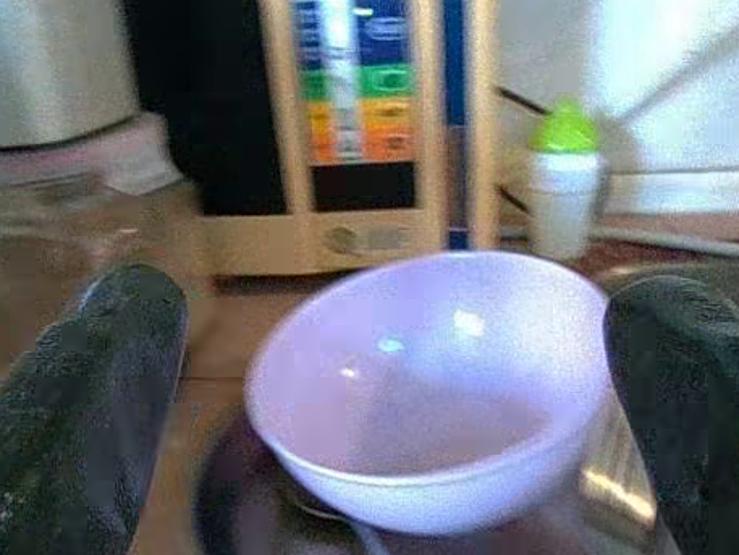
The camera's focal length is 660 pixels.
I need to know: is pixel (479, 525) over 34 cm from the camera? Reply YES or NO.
NO
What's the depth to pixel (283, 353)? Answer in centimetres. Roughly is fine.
Pixel (283, 353) sits about 28 cm away.
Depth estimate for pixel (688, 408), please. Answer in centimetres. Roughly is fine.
The depth is 8 cm.
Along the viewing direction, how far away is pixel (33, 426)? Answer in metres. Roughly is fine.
0.06 m or so.
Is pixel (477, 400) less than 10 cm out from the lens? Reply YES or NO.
NO
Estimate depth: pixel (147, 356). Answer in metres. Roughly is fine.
0.08 m, roughly.
